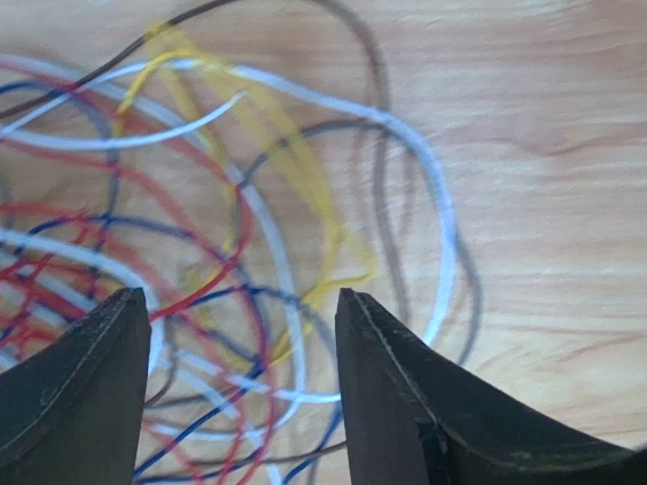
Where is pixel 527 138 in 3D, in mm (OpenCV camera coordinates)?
(60, -31, 229)

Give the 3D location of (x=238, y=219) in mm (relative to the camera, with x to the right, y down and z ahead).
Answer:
(-27, -7, 231)

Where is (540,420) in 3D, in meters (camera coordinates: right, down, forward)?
(0.024, 0.020, 0.087)

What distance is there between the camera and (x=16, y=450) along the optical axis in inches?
2.80

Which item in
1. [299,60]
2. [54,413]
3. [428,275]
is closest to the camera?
[54,413]

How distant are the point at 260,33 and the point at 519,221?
0.321 feet

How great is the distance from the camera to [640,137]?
23.1 cm

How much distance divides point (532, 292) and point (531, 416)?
161mm

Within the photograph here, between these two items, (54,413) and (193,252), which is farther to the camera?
(193,252)

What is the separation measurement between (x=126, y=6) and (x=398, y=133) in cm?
8.9

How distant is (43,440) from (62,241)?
0.542ft

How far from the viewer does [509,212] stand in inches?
9.26

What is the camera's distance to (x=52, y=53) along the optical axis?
0.700 feet

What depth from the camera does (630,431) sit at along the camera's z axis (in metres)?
0.26

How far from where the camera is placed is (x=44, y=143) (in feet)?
0.72

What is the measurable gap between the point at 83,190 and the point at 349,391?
132 millimetres

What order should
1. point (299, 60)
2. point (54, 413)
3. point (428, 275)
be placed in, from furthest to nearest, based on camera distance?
1. point (428, 275)
2. point (299, 60)
3. point (54, 413)

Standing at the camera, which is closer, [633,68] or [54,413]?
[54,413]

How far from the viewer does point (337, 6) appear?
215mm

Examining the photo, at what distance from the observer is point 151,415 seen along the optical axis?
250 millimetres

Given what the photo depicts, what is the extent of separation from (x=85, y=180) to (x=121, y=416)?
125 mm

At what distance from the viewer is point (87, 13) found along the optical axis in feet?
0.69

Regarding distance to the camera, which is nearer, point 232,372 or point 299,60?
point 299,60
